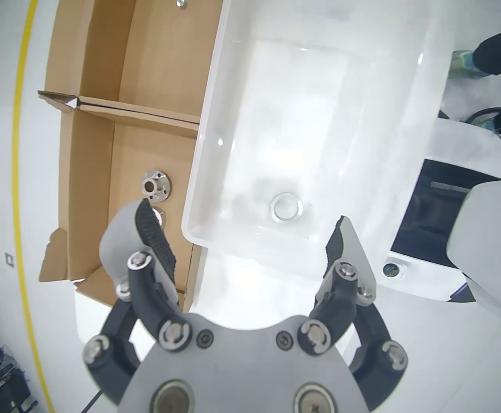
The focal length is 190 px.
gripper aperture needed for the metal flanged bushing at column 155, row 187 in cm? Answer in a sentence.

The true width of the metal flanged bushing at column 155, row 187 is 4.8 cm.

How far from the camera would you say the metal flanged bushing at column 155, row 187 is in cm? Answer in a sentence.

The depth at the metal flanged bushing at column 155, row 187 is 30.4 cm.

